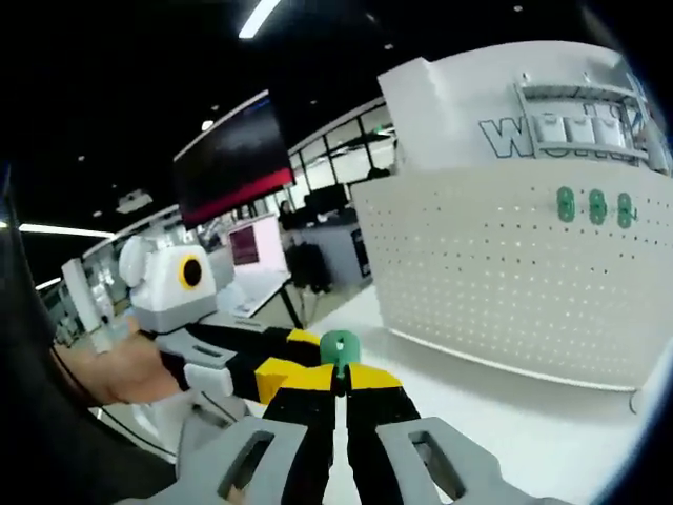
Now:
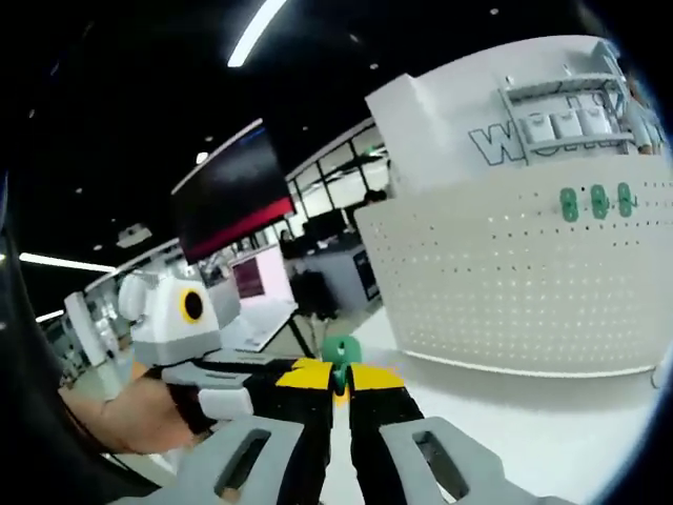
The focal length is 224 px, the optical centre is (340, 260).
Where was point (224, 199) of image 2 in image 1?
[225, 167]
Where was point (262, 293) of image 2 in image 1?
[257, 260]
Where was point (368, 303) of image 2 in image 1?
[362, 280]
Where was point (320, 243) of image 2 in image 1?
[319, 216]
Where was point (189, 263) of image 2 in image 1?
[188, 229]
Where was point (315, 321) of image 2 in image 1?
[308, 293]
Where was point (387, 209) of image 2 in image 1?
[384, 186]
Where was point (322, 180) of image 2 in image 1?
[327, 154]
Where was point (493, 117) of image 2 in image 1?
[506, 110]
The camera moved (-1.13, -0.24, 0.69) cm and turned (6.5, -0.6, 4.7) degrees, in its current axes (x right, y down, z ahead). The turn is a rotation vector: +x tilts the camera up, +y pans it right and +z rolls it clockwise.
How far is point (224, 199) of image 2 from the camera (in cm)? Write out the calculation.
In image 1: (225, 167)
Lens distortion: too large to triangulate
Depth by eye ≈ 67.5 cm
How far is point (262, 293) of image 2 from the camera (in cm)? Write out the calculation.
In image 1: (257, 260)
Lens distortion: small
With the camera's turn undone = (257, 260) rotated by (-6.5, 0.6, -4.7) degrees = (260, 292)
Shift in x = 260 - 262 = -2 px, too small to triangulate
Depth by eye ≈ 85.3 cm
